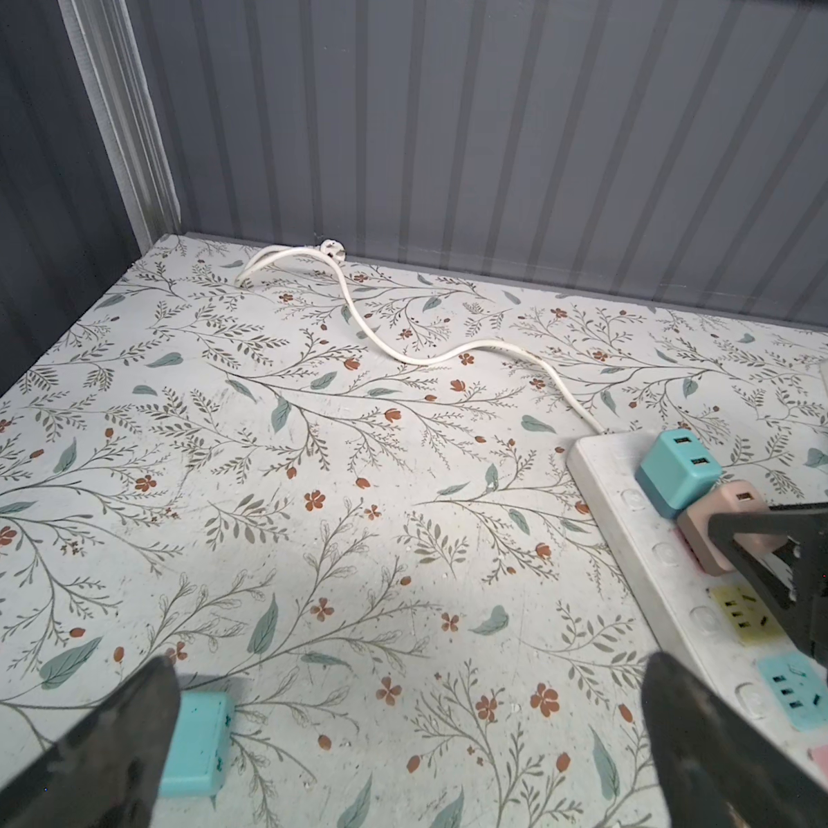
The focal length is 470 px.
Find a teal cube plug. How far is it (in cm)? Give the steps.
Pixel: (678, 474)
Edge pixels: (646, 493), (704, 446)
Apparent size = √((704 − 646)² + (493 − 446)²) = 75 px
True size ≈ 4.9 cm
Depth = focal length × true size / apparent size = 470 × 4.9 / 75 = 30.7 cm
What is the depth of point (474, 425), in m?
0.419
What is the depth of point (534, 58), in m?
0.463
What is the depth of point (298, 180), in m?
0.577
